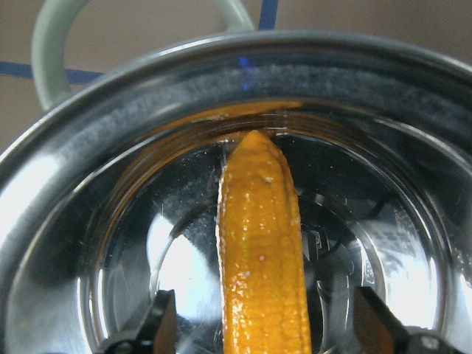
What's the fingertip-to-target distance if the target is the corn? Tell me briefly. About 1.3 inches from the corn.
